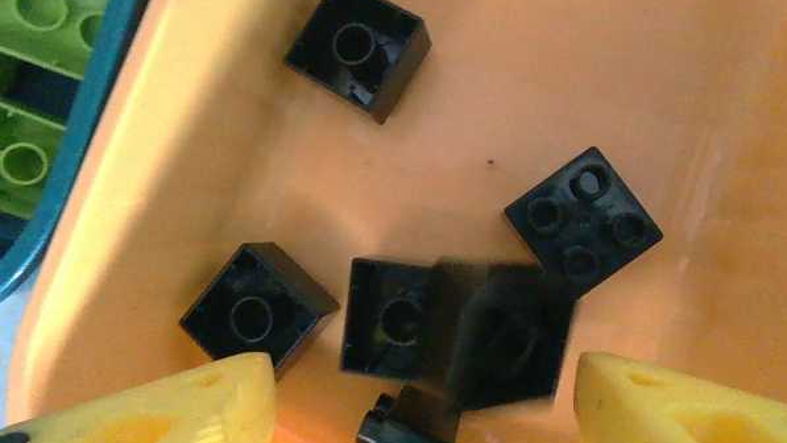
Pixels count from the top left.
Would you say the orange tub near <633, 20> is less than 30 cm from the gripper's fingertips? Yes.
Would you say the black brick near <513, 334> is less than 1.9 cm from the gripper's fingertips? No.
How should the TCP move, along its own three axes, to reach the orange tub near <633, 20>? Right 6.7 cm, then up 4.8 cm, then forward 10.1 cm.
